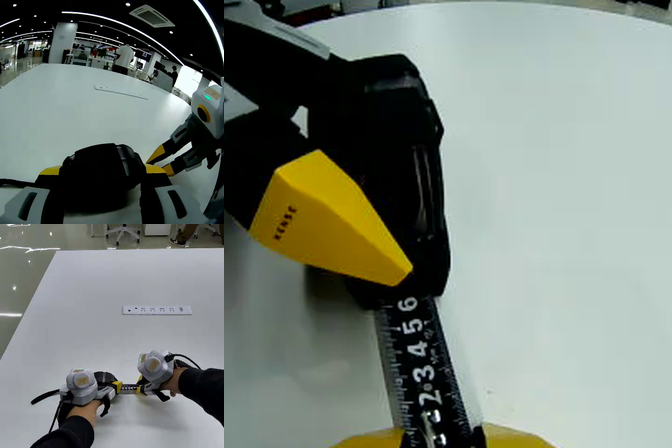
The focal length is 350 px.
Prompt: distance pixel <601, 209> and the blade near <421, 362>
1. 134 millimeters
2. 586 millimeters
3. 1223 millimeters
4. 280 millimeters
Response: 1

Prompt: If I'm looking through this camera, how far away is pixel <468, 180>?
1. 60 millimeters
2. 198 millimeters
3. 33 millimeters
4. 109 millimeters
Response: 2

Prompt: Of the blade near <421, 362> and pixel <630, 108>, which lies nearer to the camera?
1. pixel <630, 108>
2. the blade near <421, 362>
Response: 2

